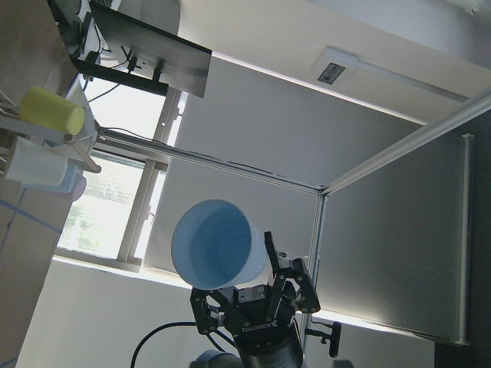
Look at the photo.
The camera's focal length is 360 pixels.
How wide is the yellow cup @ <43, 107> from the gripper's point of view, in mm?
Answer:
I'd say 60 millimetres.
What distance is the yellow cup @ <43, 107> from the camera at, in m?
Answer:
I'd estimate 0.615 metres.
